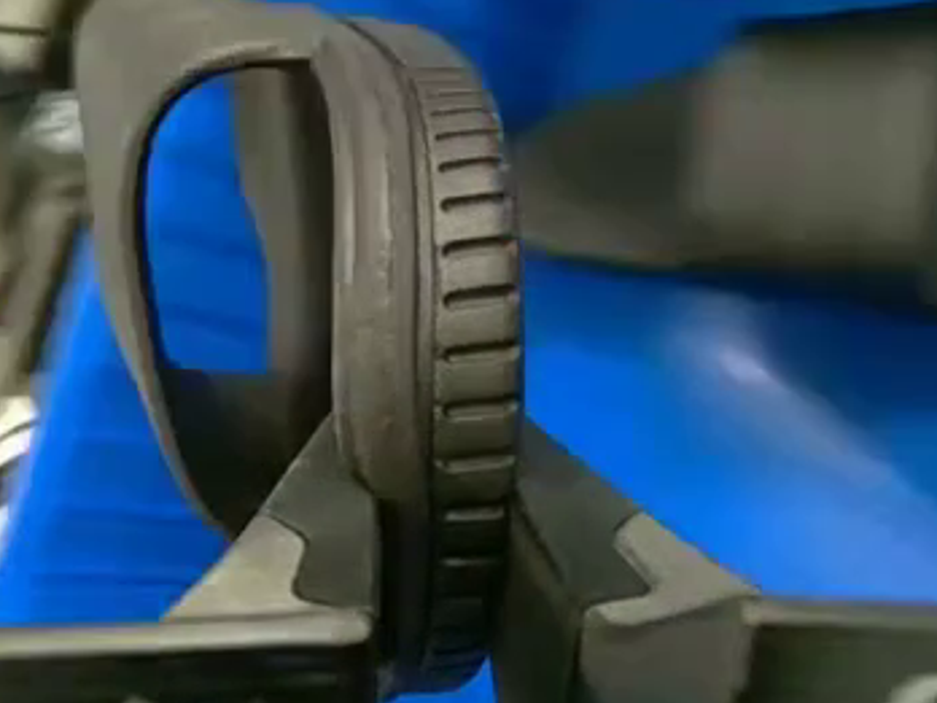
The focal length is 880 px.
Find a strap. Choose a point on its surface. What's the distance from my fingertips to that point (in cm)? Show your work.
Where the fingertips would meet: at (432, 443), depth ≈ 10.9 cm
Strap: at (830, 103), depth ≈ 27.5 cm
Forward = object depth - fingertip depth = 27.5 - 10.9 = 16.6 cm
Right of the fingertips ≈ 14.3 cm
Down from the fingertips ≈ -7.9 cm
Straight-line distance = √(forward² + right² + down²) = √(16.6² + 14.3² + (-7.9)²) = 23.3 cm
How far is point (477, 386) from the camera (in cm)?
8.2
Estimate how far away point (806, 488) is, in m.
0.308
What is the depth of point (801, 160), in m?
0.278
